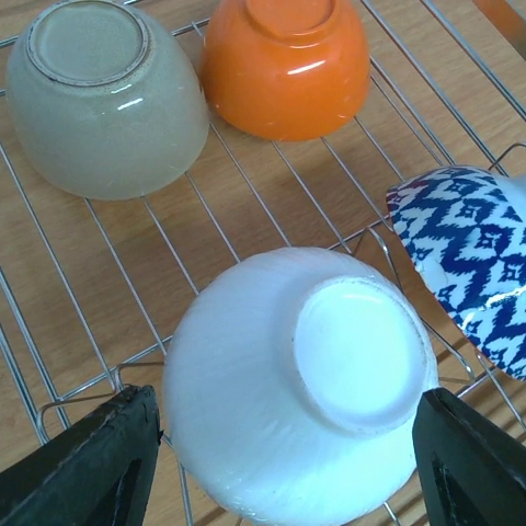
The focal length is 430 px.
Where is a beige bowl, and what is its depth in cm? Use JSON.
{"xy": [107, 104], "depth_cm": 21.0}
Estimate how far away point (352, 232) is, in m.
0.29
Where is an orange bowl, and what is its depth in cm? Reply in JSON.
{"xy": [285, 65], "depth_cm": 24.6}
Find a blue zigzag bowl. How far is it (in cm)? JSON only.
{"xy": [498, 251], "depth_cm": 17.2}
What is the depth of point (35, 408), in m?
0.22
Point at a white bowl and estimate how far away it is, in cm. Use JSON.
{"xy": [300, 366], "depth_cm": 13.9}
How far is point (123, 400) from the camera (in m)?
0.08
